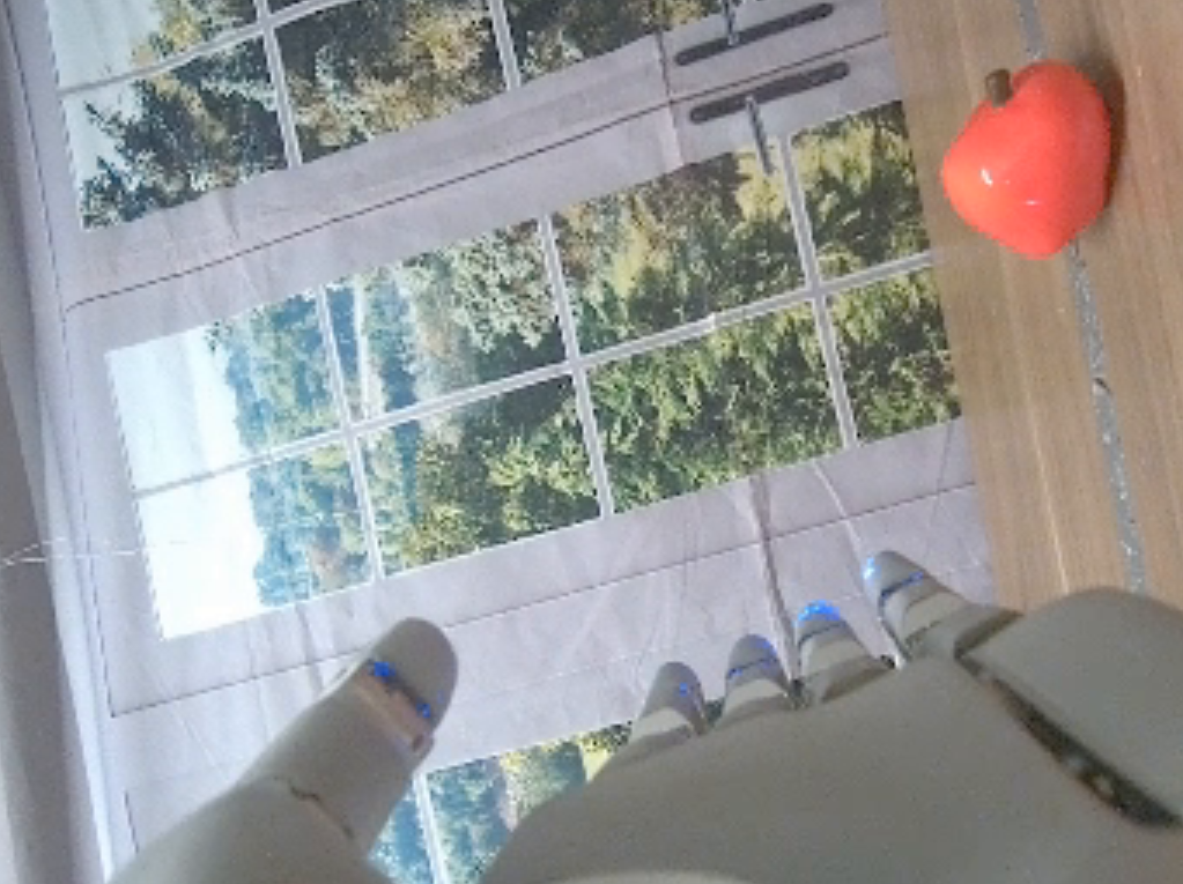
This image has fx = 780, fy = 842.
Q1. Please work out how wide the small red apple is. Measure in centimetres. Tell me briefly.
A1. Approximately 5.4 centimetres.

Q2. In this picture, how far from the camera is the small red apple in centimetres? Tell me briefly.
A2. 27.5 centimetres.

